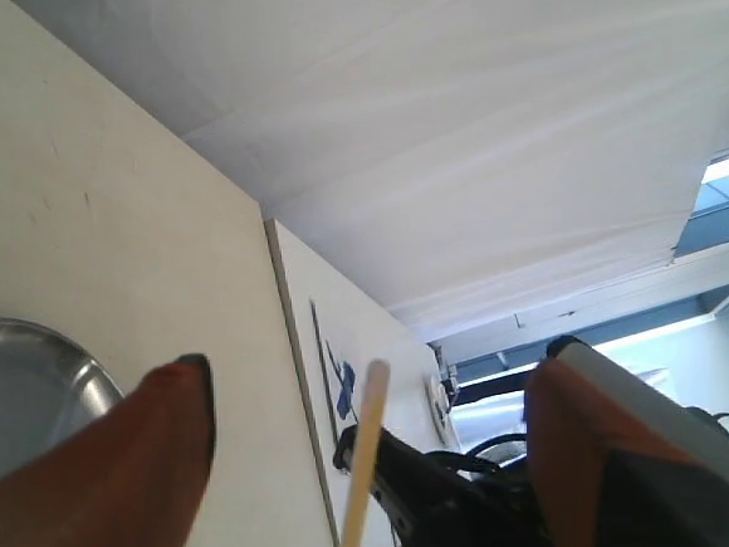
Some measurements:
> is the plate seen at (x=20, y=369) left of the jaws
yes
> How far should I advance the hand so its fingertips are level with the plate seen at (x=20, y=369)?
Close to 260 mm.
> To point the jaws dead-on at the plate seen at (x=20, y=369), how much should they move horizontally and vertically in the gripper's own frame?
Shift 236 mm left and 159 mm down.
